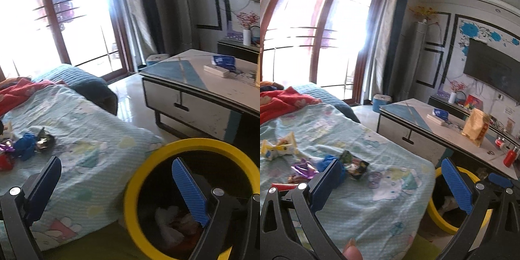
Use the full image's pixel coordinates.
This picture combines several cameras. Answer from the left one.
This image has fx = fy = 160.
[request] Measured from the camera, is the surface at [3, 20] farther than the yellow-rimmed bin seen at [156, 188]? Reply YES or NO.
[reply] YES.
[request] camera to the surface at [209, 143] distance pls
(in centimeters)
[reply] 31.9 cm.
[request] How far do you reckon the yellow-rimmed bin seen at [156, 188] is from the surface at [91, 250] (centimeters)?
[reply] I'd say 20.9 cm.
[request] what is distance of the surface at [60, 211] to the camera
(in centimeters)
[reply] It's 20.2 cm away.
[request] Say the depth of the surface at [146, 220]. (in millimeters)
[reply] Roughly 379 mm from the viewpoint.
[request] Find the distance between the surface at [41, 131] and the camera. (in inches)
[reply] The depth is 13.1 in.
